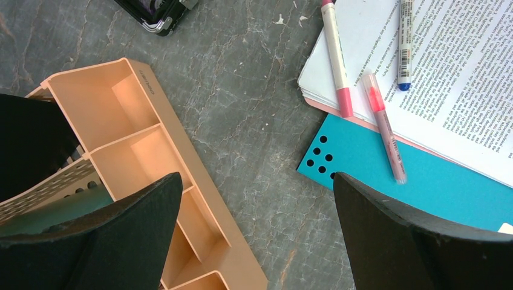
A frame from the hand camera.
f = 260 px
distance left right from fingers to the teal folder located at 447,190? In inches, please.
right 7.9
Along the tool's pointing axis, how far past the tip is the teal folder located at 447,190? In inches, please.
2.2
